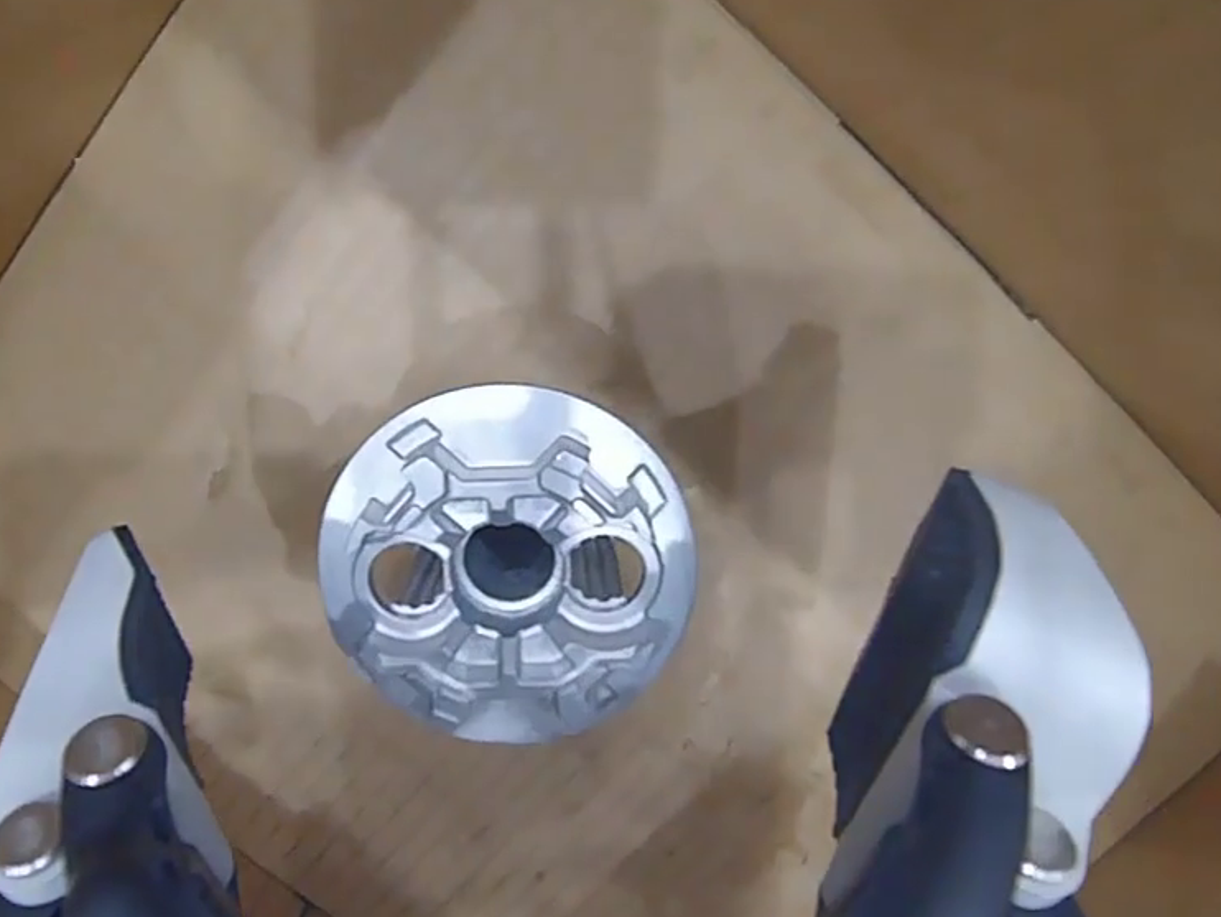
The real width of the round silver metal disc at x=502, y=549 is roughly 0.055 m.
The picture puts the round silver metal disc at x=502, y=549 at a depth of 0.120 m.
